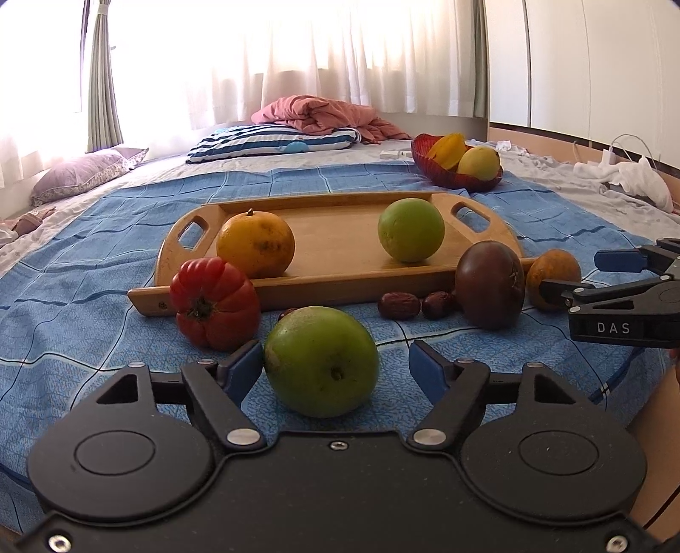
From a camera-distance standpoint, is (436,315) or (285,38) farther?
(285,38)

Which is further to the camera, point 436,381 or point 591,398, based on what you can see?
point 591,398

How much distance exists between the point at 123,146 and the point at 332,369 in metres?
1.81

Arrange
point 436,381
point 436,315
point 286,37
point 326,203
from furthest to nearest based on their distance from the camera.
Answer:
point 286,37 → point 326,203 → point 436,315 → point 436,381

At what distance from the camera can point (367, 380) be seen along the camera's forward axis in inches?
5.39

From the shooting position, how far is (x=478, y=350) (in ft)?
0.62

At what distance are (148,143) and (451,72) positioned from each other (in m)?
1.84

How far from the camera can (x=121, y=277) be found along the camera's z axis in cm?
28.0

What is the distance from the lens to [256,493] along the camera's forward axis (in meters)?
0.04

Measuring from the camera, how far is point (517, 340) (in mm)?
190

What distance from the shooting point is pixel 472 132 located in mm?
1791

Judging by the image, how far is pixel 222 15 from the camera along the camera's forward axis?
1.23m

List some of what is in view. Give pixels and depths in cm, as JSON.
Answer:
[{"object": "dark brown fruit", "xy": [489, 283], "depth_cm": 19.4}, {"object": "red ribbed tomato", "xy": [215, 309], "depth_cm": 18.6}, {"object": "small orange", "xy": [553, 272], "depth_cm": 20.7}, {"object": "pink blanket", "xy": [323, 115], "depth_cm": 115.5}, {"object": "wooden tray", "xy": [340, 238], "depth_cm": 34.7}, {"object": "red bowl", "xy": [429, 168], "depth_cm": 60.7}]

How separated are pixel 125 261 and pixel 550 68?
167.3cm

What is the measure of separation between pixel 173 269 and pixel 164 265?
0.01 m

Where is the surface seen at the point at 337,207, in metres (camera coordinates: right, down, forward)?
(-0.002, -0.087, 0.450)

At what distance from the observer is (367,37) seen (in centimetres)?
144.4

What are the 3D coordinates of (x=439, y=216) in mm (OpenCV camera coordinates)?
(92, -47, 277)
